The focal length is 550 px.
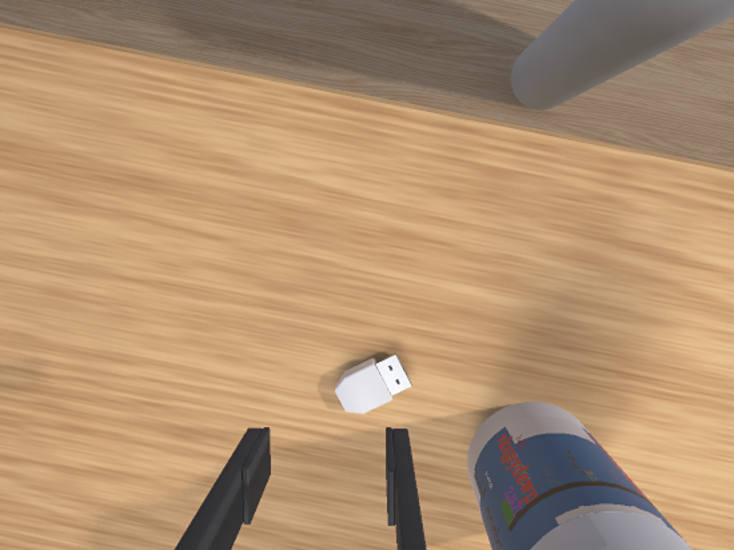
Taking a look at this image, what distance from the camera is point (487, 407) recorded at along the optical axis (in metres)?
0.22

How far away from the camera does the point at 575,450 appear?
17.8 cm

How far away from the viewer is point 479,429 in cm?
22.1

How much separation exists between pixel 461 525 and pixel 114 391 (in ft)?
0.51

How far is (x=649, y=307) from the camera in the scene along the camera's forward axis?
0.702ft

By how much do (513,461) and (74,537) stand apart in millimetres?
189

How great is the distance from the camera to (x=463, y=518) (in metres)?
0.23

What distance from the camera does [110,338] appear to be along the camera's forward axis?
0.22 metres

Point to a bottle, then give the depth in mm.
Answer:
(574, 517), 145 mm

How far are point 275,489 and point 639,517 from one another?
0.14 m

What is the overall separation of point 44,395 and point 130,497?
0.06 meters

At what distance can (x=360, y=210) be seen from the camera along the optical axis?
0.21 meters

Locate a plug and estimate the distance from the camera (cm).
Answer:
(371, 383), 21.2 cm

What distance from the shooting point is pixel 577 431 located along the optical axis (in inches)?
7.70

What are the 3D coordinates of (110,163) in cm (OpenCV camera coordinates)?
(-9.9, -4.3, 21.1)

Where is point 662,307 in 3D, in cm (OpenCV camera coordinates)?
(11.4, 1.3, 21.4)
